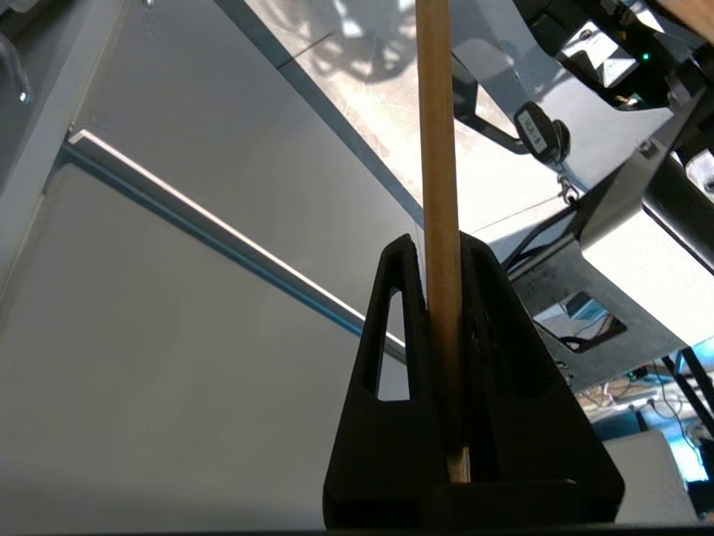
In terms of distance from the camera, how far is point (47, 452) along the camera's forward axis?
28.2cm

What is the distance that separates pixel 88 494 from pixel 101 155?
0.254m

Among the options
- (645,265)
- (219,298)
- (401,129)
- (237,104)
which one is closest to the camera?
(645,265)

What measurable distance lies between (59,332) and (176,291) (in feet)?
0.322

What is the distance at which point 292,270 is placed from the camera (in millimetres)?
548

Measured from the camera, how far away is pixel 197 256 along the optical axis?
0.442 metres

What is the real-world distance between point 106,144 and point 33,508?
274 mm

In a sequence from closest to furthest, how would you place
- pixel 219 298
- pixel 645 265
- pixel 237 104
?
pixel 645 265 → pixel 219 298 → pixel 237 104

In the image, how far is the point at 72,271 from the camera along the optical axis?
34.3 centimetres

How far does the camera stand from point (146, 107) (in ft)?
1.534

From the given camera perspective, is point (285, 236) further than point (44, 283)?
Yes

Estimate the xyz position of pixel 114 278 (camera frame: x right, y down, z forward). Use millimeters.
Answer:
(-175, 8, 366)

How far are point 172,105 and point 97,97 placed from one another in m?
0.083

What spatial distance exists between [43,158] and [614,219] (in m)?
0.399

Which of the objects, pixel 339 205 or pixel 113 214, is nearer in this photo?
pixel 113 214

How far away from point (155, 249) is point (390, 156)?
0.618 m

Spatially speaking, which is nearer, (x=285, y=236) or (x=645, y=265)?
(x=645, y=265)

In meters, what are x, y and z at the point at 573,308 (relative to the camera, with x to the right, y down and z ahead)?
(0.172, 0.032, 0.371)

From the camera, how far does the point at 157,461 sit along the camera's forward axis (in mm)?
327

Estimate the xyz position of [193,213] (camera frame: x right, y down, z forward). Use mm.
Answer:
(-150, -50, 459)

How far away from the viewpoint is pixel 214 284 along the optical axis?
0.443 meters

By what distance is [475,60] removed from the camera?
51.0 cm

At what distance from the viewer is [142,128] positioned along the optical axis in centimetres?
45.3
